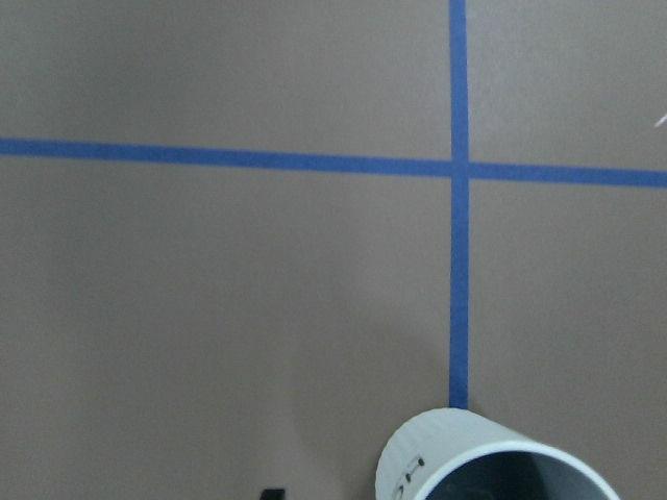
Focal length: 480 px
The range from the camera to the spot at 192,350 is 25.6 centimetres.
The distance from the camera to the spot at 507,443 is 16.4 centimetres.
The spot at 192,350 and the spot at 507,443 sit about 16.3 centimetres from each other.
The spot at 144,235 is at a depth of 26.6 centimetres.
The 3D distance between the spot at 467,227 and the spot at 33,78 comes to 26.5 centimetres.
